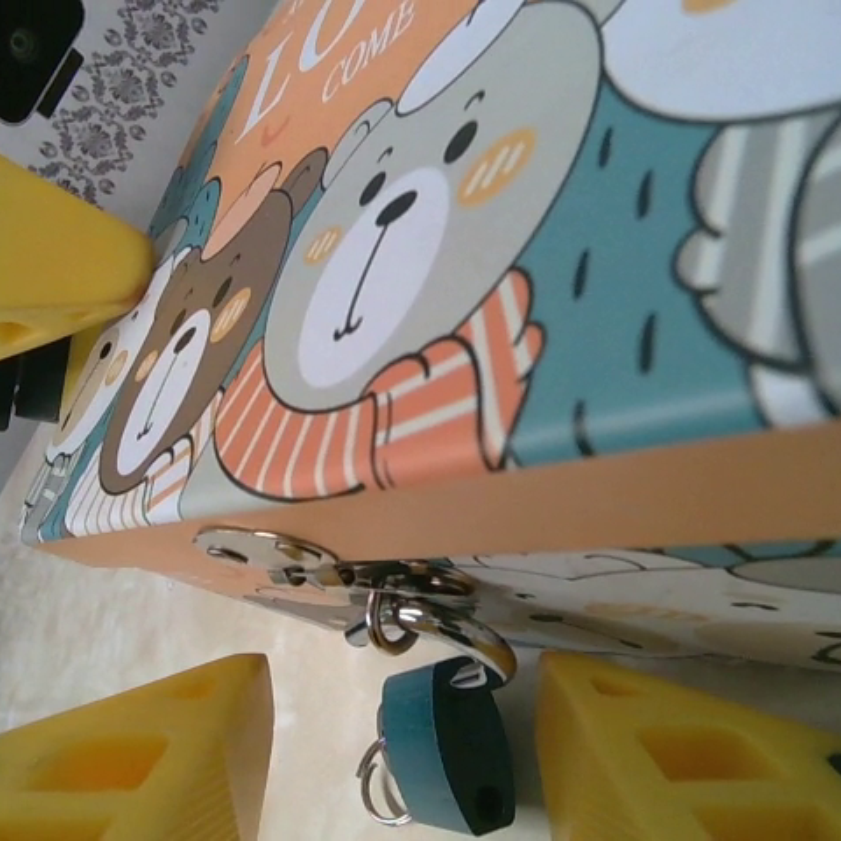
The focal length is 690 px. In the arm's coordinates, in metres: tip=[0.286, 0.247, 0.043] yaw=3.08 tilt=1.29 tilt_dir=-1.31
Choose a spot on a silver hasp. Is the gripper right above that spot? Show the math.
Silver hasp: pixel (300, 558)
Where the gripper would land: (465, 707)
Offset right in the picture ≈ 0.013 m (as if seen from straight overhead; perspective puts the point's pixel left of the landing spot)
Offset up in the picture ≈ 0.005 m
Picture right, in the arm's axes = (cos(yaw), sin(yaw)) = (cos(3.08), sin(3.08)) = (-0.998, 0.062)
Picture up, in the arm's axes = (-sin(yaw), cos(yaw)) = (-0.062, -0.998)
Move = offset right × picture right + offset up × picture up = 0.013 × (-0.998, 0.062) + 0.005 × (-0.062, -0.998) = (-0.013, -0.004) m
Goal = tip + move = (0.286, 0.247) + (-0.013, -0.004) = (0.273, 0.243) m
Distance to move = √((-0.013)² + (-0.004)²) = 0.014 m
Lined up (within 0.02 m)? 0.014 < 0.02, so yes
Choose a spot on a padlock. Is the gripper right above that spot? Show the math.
Padlock: pixel (445, 759)
Where the gripper would land: (465, 707)
Offset right in the picture ≈ -0.004 m
Offset up in the picture ≈ -0.006 m
Picture right, in the arm's axes = (cos(yaw), sin(yaw)) = (cos(3.08), sin(3.08)) = (-0.998, 0.062)
Picture up, in the arm's axes = (-sin(yaw), cos(yaw)) = (-0.062, -0.998)
Move = offset right × picture right + offset up × picture up = -0.004 × (-0.998, 0.062) + (-0.006) × (-0.062, -0.998) = (0.004, 0.006) m
Goal = tip + move = (0.286, 0.247) + (0.004, 0.006) = (0.290, 0.253) m
Distance to move = √(0.004² + 0.006²) = 0.007 m
Lined up (within 0.02 m)? 0.007 < 0.02, so yes
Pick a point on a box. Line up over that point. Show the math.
Box: pixel (577, 263)
Where the gripper would land: (465, 707)
Offset right in the picture ≈ 0.057 m
Offset up in the picture ≈ 0.002 m
Picture right, in the arm's axes = (cos(yaw), sin(yaw)) = (cos(3.08), sin(3.08)) = (-0.998, 0.062)
Picture up, in the arm's axes = (-sin(yaw), cos(yaw)) = (-0.062, -0.998)
Move = offset right × picture right + offset up × picture up = 0.057 × (-0.998, 0.062) + 0.002 × (-0.062, -0.998) = (-0.057, 0.002) m
Goal = tip + move = (0.286, 0.247) + (-0.057, 0.002) = (0.229, 0.249) m
Distance to move = √((-0.057)² + 0.002²) = 0.057 m
Lined up before the move (within 0.02 m)? 0.057 ≥ 0.02, so no
